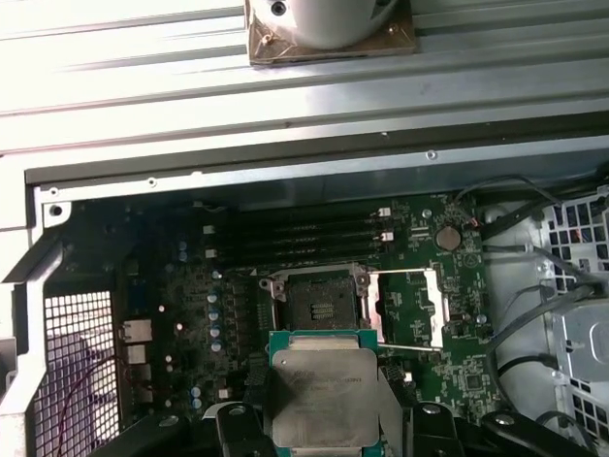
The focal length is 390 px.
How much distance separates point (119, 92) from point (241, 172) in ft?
0.868

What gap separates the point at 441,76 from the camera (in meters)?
0.369

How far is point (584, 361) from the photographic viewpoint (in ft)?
0.799

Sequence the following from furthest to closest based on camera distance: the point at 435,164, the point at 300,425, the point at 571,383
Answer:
the point at 571,383
the point at 435,164
the point at 300,425

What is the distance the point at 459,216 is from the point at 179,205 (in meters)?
0.235

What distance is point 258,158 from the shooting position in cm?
18.8

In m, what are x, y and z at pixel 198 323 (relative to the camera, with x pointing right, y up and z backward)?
(-0.091, -0.082, -0.329)

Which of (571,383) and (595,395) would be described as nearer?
(595,395)

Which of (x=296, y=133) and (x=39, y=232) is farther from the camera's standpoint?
(x=296, y=133)

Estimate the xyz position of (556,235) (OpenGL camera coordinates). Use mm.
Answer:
(215, -6, -328)

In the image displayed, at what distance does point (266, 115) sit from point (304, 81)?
0.049 m

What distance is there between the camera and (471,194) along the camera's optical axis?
0.336 m

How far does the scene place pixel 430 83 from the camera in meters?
0.368

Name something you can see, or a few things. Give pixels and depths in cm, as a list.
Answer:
- cpu cover (410, 308): 32.9 cm

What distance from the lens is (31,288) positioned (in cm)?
20.2

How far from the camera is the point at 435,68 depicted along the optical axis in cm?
37.0

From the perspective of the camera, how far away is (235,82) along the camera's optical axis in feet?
1.234

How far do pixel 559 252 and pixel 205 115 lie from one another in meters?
0.343
